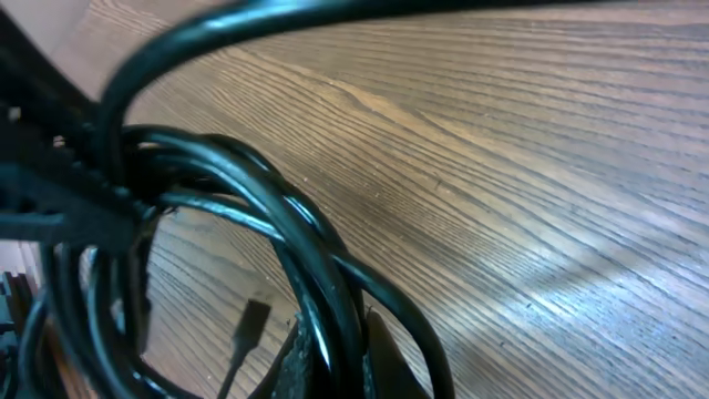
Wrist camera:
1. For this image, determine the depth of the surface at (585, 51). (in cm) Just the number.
21.6
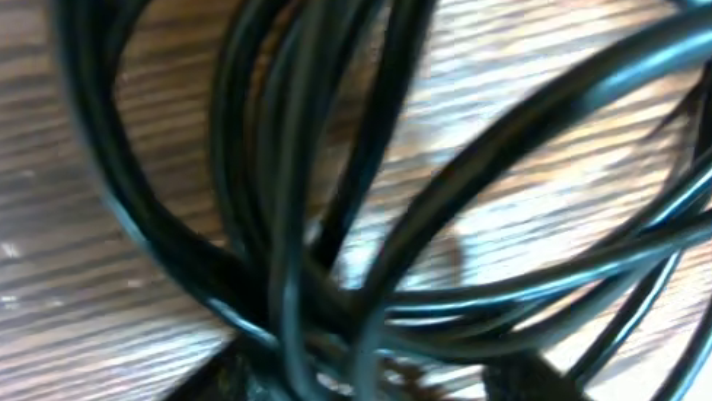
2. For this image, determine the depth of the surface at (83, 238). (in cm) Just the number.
8.4
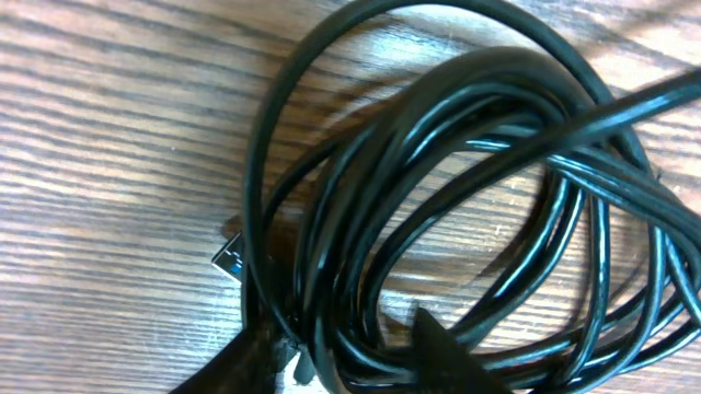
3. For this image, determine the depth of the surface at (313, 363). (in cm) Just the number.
10.0
